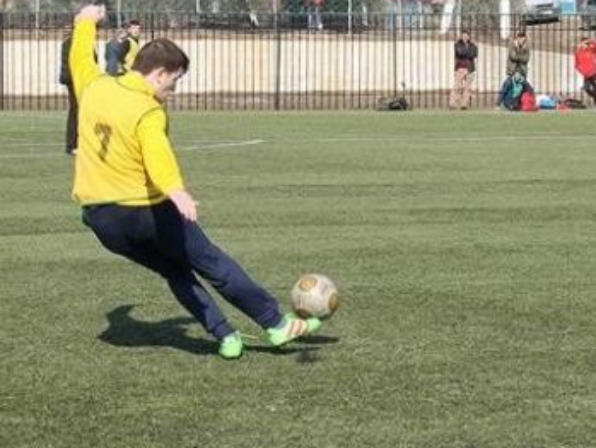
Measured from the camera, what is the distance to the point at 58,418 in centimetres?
844

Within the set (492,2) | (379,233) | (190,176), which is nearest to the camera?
(379,233)

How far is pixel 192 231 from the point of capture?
373 inches

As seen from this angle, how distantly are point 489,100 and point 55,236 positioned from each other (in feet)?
94.5

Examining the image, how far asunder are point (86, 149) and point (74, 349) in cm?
121

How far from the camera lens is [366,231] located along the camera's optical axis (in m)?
15.4

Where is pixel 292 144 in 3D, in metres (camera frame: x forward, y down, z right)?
(26.07, -1.00, -0.06)

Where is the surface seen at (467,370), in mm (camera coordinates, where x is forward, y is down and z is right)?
(9517, 675, 781)

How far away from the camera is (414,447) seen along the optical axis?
7.87m

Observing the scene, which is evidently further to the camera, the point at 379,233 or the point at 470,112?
the point at 470,112

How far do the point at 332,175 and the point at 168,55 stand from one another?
11.8 m

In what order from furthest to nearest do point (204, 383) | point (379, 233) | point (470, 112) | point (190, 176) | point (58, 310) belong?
point (470, 112) > point (190, 176) > point (379, 233) > point (58, 310) > point (204, 383)

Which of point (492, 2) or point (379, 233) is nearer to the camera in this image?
point (379, 233)

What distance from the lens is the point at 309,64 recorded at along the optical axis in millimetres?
45180

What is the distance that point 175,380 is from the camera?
9.26 meters

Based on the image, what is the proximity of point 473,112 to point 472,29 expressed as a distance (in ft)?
27.6

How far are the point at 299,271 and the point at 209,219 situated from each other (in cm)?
320

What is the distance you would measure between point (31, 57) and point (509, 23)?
1301 cm

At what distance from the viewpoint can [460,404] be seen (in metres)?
8.70

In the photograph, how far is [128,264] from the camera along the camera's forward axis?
13.4m

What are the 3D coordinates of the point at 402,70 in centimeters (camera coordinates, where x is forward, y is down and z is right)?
(4569, -339, 231)

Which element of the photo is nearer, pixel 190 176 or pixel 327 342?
pixel 327 342

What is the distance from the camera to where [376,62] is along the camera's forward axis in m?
45.9
